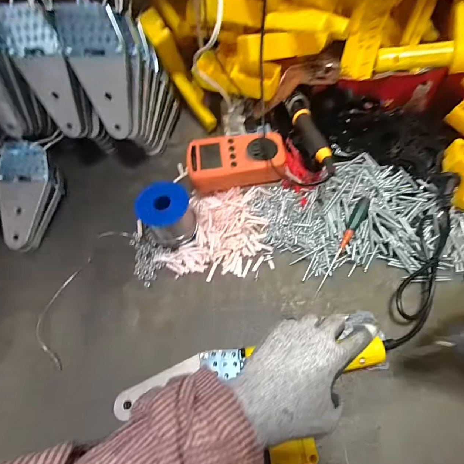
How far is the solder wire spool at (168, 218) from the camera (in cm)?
37.9
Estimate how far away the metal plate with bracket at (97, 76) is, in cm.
35.5
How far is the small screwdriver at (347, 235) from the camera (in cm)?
37.6
